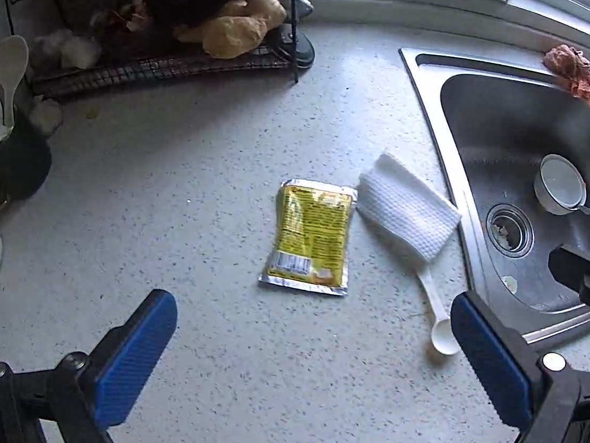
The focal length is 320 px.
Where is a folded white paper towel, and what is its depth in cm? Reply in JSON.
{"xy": [408, 212], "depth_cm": 26.3}
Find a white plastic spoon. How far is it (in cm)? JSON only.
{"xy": [439, 326], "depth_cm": 22.8}
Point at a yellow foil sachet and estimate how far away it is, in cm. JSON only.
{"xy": [310, 244], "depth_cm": 26.2}
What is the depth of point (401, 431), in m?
0.187
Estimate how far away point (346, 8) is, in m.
0.412
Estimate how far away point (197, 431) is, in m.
0.182
